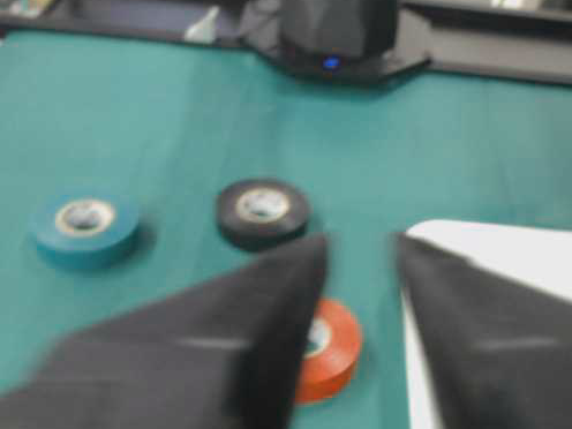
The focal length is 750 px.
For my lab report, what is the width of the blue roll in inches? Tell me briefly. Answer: About 2.7 inches, judging by the image.
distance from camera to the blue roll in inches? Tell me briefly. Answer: I'd say 20.4 inches.
